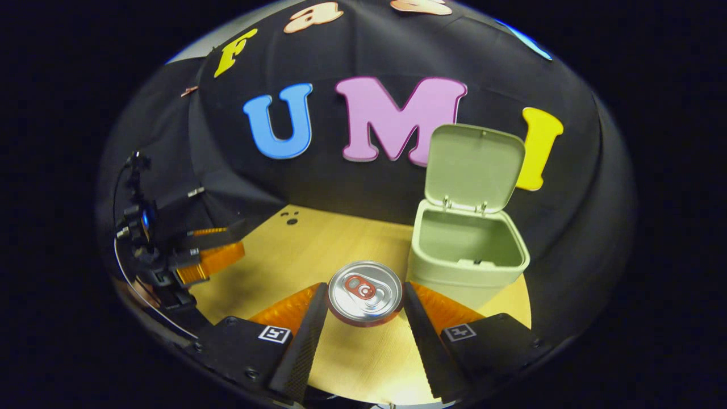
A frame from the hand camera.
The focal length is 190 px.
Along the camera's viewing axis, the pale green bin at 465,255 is 44.3 cm out.
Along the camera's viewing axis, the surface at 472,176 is 31.4 cm out.
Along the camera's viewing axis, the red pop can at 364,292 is 12.5 cm out.
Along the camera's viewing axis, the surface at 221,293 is 41.6 cm out.
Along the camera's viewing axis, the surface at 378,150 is 51.3 cm out.
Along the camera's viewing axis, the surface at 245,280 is 48.9 cm out.
